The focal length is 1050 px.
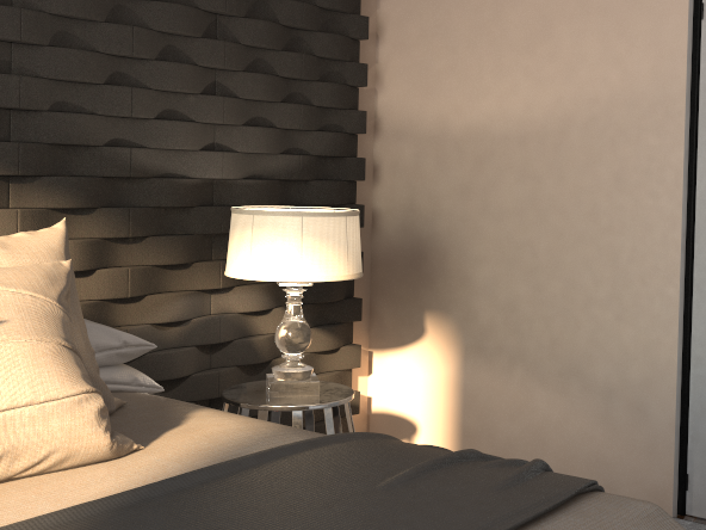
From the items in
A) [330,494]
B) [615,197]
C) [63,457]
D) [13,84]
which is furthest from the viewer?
[615,197]

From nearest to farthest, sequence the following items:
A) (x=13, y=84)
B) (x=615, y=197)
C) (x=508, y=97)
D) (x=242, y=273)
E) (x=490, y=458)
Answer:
(x=490, y=458), (x=13, y=84), (x=242, y=273), (x=615, y=197), (x=508, y=97)

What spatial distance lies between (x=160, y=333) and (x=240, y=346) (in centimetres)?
37

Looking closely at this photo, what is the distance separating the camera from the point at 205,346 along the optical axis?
394 cm

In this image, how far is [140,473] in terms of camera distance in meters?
2.22

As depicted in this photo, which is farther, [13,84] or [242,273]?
[242,273]

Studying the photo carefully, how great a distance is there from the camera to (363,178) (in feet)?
14.7

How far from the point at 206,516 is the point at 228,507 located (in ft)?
0.17

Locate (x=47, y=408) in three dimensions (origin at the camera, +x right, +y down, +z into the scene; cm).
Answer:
(-59, 28, 216)

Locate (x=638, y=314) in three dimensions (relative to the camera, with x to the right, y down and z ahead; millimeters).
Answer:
(1064, 188, 3839)

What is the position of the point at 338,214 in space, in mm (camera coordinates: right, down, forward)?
(-46, -167, 3480)

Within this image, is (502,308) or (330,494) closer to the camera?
(330,494)

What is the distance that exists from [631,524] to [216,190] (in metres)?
2.28

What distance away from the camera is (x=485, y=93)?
4240mm

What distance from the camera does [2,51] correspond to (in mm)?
3243

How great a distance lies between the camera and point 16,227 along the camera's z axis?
10.8ft

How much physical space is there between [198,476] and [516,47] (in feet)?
8.47

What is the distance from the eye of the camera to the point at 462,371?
440 cm

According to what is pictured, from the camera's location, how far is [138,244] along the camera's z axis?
12.0ft

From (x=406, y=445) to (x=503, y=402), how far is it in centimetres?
190

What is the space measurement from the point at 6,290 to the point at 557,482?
3.96 ft

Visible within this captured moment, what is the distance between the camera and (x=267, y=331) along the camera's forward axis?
163 inches

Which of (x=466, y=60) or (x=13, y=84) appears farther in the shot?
(x=466, y=60)
